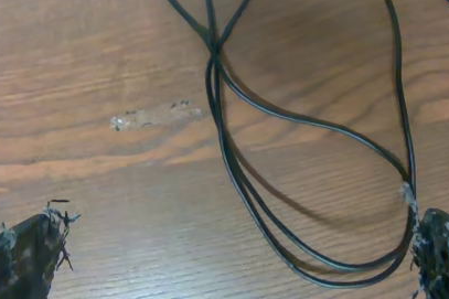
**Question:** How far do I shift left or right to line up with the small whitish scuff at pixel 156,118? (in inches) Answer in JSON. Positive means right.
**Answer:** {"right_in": -3}

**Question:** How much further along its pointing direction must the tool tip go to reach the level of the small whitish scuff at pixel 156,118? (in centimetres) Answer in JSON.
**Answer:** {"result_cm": 22}

